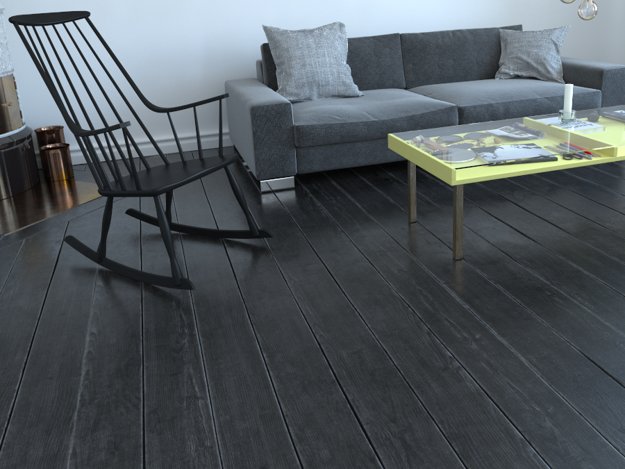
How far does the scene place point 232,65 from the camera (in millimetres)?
4110

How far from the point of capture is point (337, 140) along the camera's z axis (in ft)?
10.7

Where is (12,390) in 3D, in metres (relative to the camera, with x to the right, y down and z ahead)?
(-0.85, 0.44, 1.80)

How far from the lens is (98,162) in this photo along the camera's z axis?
229 centimetres

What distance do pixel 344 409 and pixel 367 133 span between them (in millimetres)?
1927

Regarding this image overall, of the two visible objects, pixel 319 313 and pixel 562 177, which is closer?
pixel 319 313

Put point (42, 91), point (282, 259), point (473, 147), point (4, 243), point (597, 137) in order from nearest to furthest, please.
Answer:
point (282, 259) < point (4, 243) < point (42, 91) < point (597, 137) < point (473, 147)

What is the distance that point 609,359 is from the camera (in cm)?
175

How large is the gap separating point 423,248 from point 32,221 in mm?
1929

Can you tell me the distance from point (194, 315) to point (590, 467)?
1.29 m

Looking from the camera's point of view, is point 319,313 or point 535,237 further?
point 535,237

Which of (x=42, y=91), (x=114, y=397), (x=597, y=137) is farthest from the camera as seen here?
(x=597, y=137)

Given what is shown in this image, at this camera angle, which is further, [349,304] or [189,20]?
[189,20]

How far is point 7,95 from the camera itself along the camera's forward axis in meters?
3.40

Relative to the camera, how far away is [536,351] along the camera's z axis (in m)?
1.81

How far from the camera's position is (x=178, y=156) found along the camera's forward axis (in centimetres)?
411

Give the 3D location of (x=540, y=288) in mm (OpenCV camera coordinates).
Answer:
(791, 185, 2144)

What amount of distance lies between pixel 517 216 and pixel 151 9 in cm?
263

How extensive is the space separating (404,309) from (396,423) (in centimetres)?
56

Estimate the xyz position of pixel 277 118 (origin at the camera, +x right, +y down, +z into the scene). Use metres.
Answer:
(-0.18, -0.60, 3.14)

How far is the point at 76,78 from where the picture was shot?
3.88 m

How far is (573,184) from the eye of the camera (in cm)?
313

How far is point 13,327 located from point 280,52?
219cm
